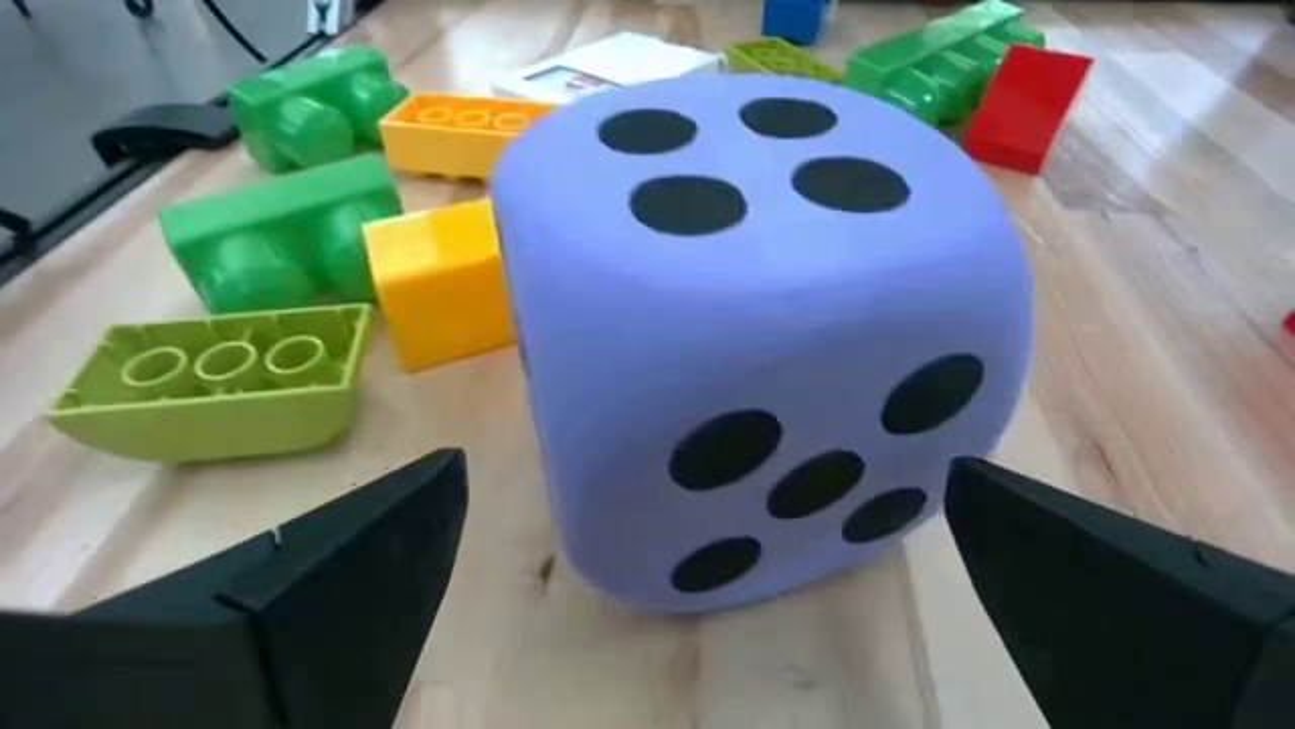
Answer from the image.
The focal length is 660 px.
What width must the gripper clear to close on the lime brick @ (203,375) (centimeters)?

3.6 cm.

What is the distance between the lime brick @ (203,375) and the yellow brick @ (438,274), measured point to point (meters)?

0.058 m.

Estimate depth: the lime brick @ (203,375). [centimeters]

15.1 cm.

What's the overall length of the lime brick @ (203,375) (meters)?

0.066 m.

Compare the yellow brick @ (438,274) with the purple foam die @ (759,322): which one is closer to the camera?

The purple foam die.

